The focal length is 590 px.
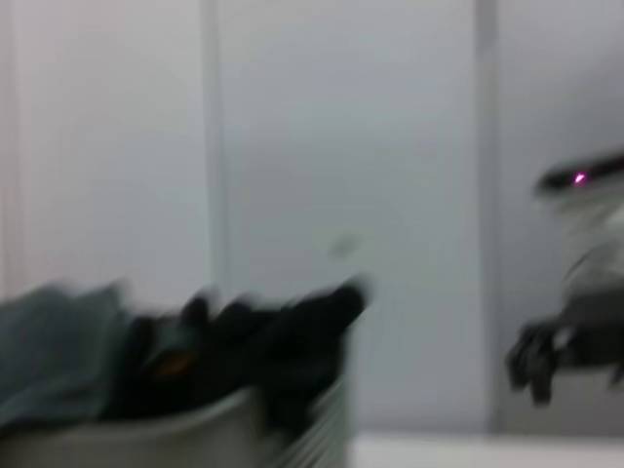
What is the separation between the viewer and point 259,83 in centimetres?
79.8

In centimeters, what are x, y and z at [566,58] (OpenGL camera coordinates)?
(30.4, 20.7, -69.7)

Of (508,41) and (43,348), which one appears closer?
(43,348)

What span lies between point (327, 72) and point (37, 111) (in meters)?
0.390

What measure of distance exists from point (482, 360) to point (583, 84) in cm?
35.6

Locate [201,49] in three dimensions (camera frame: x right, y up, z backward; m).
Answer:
(-0.135, 0.244, -0.776)

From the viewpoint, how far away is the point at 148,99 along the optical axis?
769mm

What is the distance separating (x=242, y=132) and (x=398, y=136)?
8.30 inches

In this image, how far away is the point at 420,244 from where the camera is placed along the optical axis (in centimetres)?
76.7

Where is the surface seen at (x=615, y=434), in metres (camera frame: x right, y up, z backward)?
(0.372, -0.237, -0.719)

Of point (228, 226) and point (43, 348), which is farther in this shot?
point (228, 226)

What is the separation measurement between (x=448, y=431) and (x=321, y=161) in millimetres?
390

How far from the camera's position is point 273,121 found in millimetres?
798

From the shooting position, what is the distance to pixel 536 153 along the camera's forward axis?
2.344 feet

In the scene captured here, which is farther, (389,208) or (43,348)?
(389,208)

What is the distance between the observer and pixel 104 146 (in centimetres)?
78.9

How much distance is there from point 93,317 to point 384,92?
517 millimetres

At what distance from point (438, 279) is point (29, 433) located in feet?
1.822

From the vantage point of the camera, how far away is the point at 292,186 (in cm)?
79.9

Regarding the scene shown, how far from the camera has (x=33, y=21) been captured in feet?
2.591

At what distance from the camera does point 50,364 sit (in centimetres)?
34.6
